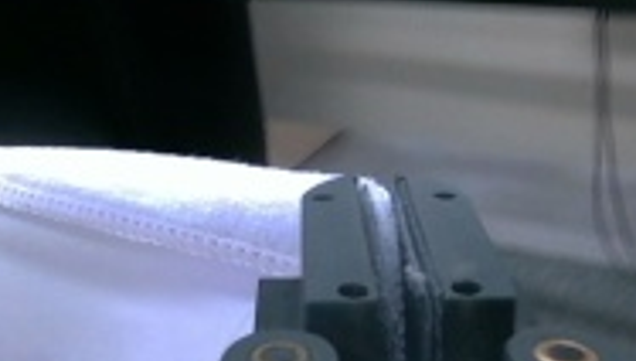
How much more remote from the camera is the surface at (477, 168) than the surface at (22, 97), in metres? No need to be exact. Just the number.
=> 0.5
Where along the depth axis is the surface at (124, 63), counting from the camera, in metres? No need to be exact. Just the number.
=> 1.4
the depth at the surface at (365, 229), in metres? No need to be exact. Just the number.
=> 0.1
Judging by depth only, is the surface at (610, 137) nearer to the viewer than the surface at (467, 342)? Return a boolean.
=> False
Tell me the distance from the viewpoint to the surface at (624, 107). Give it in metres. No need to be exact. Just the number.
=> 1.5
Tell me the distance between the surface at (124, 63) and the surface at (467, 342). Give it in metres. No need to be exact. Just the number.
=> 1.4
